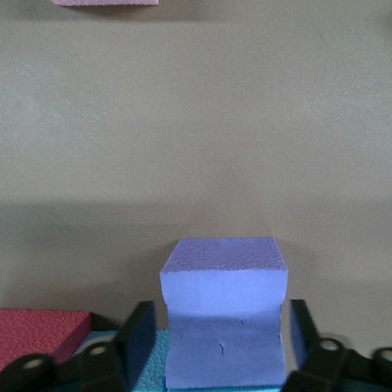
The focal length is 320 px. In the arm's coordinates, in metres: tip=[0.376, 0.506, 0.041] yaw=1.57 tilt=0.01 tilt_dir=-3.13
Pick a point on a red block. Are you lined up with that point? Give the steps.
Red block: at (28, 334)
Spot straight below the gripper: (222, 312)
Error right in the picture ≈ -0.112 m
Error up in the picture ≈ -0.019 m
Picture right, in the arm's axes = (cos(yaw), sin(yaw)) = (cos(1.57), sin(1.57)) = (0.001, 1.000)
Picture up, in the arm's axes = (-sin(yaw), cos(yaw)) = (-1.000, 0.001)
Move = error right · picture right + error up · picture up = -0.112 · (0.001, 1.000) + (-0.019) · (-1.000, 0.001) = (0.019, -0.112) m
Goal = tip + move = (0.376, 0.506) + (0.019, -0.112) = (0.395, 0.394) m
Length of the move = √(0.019² + (-0.112)²) = 0.114 m
Lined up (within 0.02 m)? 0.114 ≥ 0.02, so no
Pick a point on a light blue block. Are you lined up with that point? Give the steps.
Light blue block: at (155, 367)
Spot straight below the gripper: (222, 312)
Error right in the picture ≈ -0.039 m
Error up in the picture ≈ -0.038 m
Picture right, in the arm's axes = (cos(yaw), sin(yaw)) = (cos(1.57), sin(1.57)) = (0.001, 1.000)
Picture up, in the arm's axes = (-sin(yaw), cos(yaw)) = (-1.000, 0.001)
Move = error right · picture right + error up · picture up = -0.039 · (0.001, 1.000) + (-0.038) · (-1.000, 0.001) = (0.038, -0.039) m
Goal = tip + move = (0.376, 0.506) + (0.038, -0.039) = (0.414, 0.467) m
Length of the move = √(0.038² + (-0.039)²) = 0.054 m
Lined up (within 0.02 m)? 0.054 ≥ 0.02, so no
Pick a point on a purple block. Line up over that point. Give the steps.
Purple block: at (223, 302)
Spot straight below the gripper: (222, 312)
Error right in the picture ≈ 0.002 m
Error up in the picture ≈ 0.015 m
Picture right, in the arm's axes = (cos(yaw), sin(yaw)) = (cos(1.57), sin(1.57)) = (0.001, 1.000)
Picture up, in the arm's axes = (-sin(yaw), cos(yaw)) = (-1.000, 0.001)
Move = error right · picture right + error up · picture up = 0.002 · (0.001, 1.000) + 0.015 · (-1.000, 0.001) = (-0.015, 0.002) m
Goal = tip + move = (0.376, 0.506) + (-0.015, 0.002) = (0.361, 0.508) m
Length of the move = √((-0.015)² + 0.002²) = 0.015 m
Already lined up (within 0.02 m)? 0.015 < 0.02, so yes
